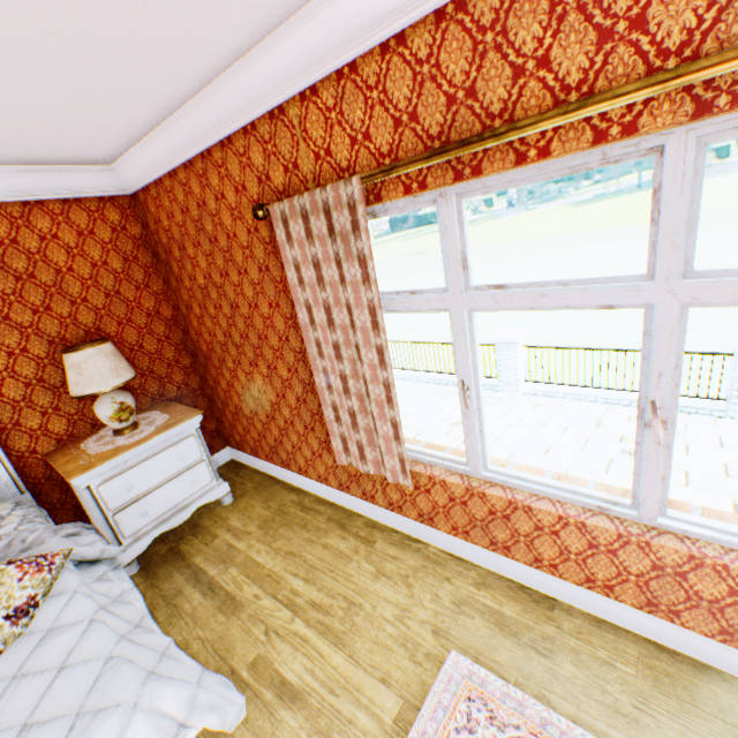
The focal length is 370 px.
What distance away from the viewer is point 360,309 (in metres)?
2.13

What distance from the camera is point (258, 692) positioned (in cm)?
204

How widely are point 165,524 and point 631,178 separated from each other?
76.2 meters

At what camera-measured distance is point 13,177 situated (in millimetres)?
2799

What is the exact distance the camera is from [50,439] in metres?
3.16

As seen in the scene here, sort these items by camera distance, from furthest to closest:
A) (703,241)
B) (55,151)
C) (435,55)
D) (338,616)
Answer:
(703,241), (55,151), (338,616), (435,55)

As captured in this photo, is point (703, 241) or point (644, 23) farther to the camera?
point (703, 241)

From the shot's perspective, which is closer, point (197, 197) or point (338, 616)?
point (338, 616)

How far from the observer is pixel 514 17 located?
1295 millimetres

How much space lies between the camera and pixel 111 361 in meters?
2.98

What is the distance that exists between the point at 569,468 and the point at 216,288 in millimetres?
3181

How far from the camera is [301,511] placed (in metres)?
3.36

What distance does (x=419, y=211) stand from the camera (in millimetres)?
71500

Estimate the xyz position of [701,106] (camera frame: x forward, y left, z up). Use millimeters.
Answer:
(1112, -1003, 791)

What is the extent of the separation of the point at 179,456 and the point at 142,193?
2398 millimetres

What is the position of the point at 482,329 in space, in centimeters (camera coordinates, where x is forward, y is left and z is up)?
(2058, -633, 222)

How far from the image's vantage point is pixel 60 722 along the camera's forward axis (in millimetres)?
1236

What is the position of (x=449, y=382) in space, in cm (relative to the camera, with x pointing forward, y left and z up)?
(1380, -300, -50)

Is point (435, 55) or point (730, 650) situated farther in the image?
point (730, 650)

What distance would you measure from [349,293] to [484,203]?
7596 cm

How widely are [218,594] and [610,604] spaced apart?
8.31 feet

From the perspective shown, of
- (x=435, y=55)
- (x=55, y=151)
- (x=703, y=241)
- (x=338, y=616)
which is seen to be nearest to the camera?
(x=435, y=55)

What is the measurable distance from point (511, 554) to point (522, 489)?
46cm
